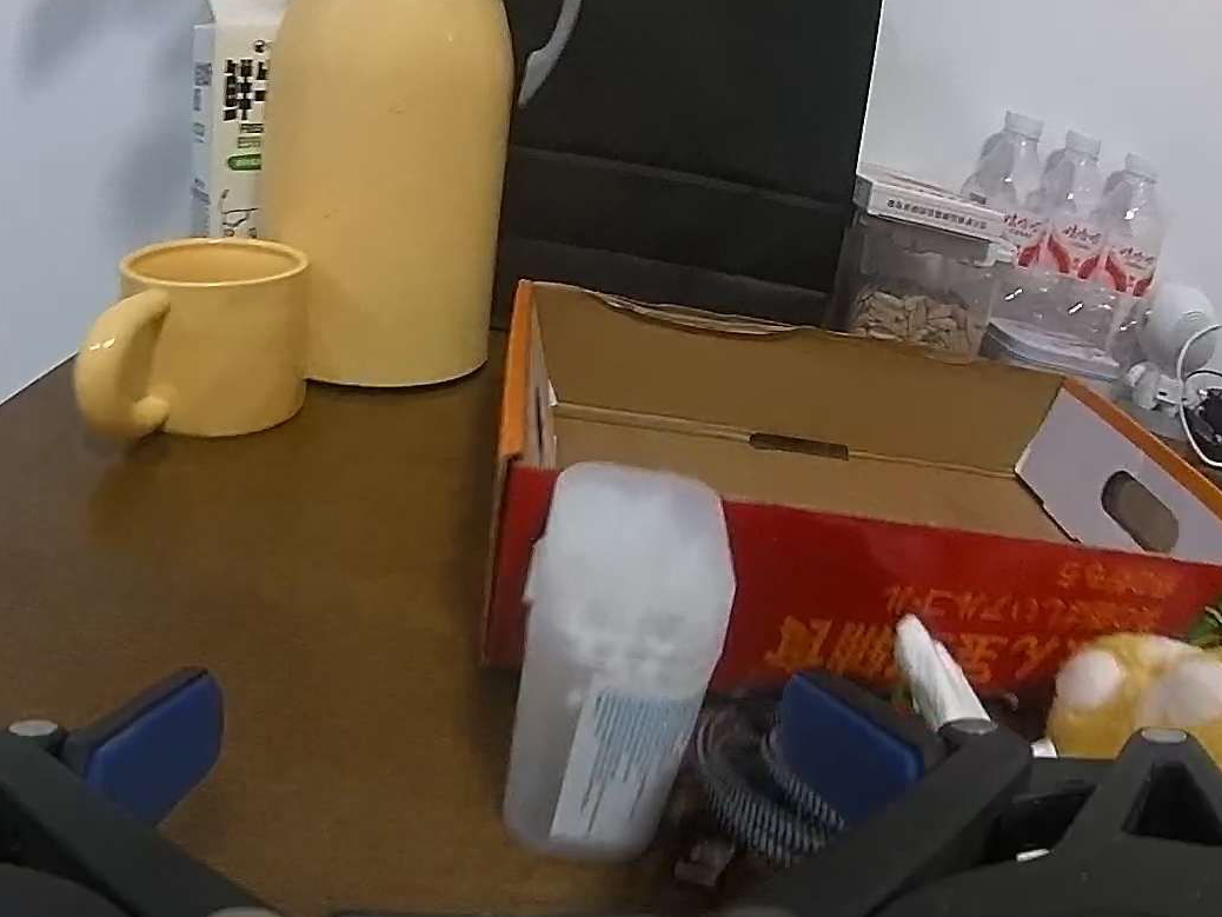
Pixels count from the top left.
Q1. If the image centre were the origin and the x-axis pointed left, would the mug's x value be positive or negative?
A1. Positive

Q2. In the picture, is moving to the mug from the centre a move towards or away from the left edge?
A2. Towards

